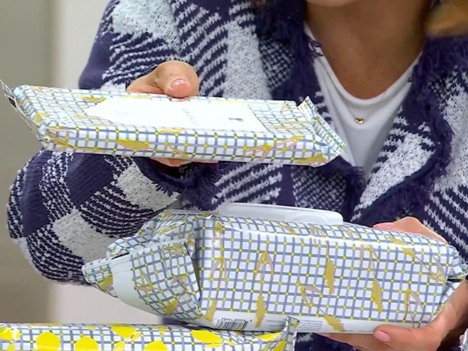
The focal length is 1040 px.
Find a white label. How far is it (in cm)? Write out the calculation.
Location: (178, 114)
Edges: (88, 110), (260, 122)
Apparent size = √((260 - 88)² + (122 - 110)²) = 172 px
Actual size ≈ 12.9 cm
Distance = focal length × actual size / apparent size = 1040 × 12.9 / 172 = 78.0 cm
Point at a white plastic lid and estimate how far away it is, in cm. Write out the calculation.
Location: (280, 213)
Edges: (218, 208), (342, 218)
Apparent size = √((342 - 218)² + (218 - 208)²) = 124 px
Actual size ≈ 10.0 cm
Distance = focal length × actual size / apparent size = 1040 × 10.0 / 124 = 83.9 cm
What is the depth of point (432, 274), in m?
0.820
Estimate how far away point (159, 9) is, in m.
1.188
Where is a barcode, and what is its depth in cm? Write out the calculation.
Location: (231, 324)
Edges: (215, 324), (246, 324)
Apparent size = 246 - 215 = 31 px
Actual size ≈ 2.3 cm
Distance = focal length × actual size / apparent size = 1040 × 2.3 / 31 = 77.2 cm
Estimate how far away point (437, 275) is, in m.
0.821
